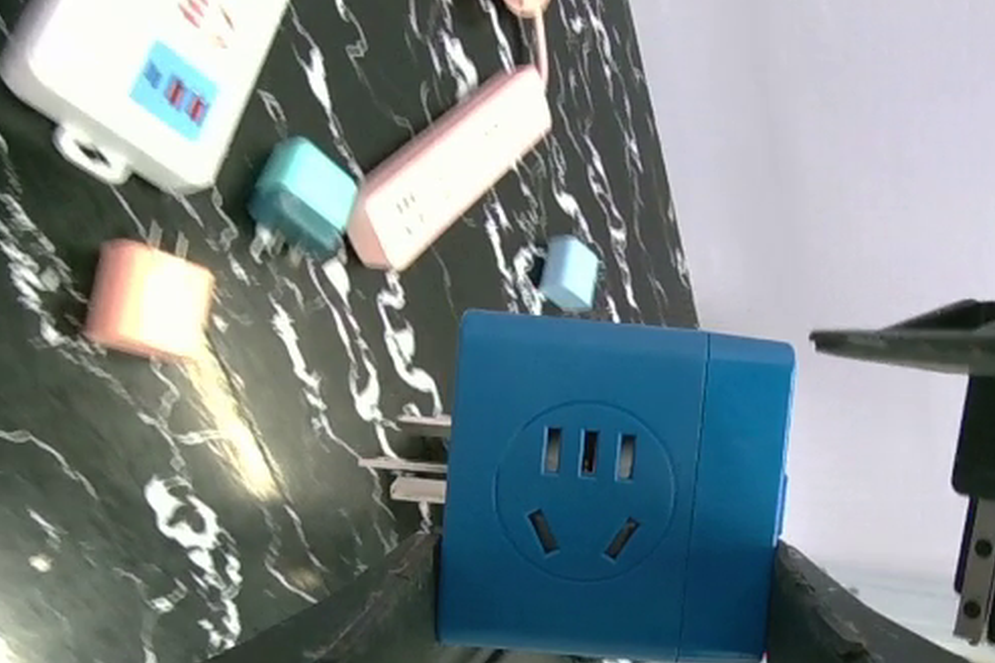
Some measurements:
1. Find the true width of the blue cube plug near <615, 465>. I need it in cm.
5.7 cm
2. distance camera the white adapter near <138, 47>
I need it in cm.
33.2 cm
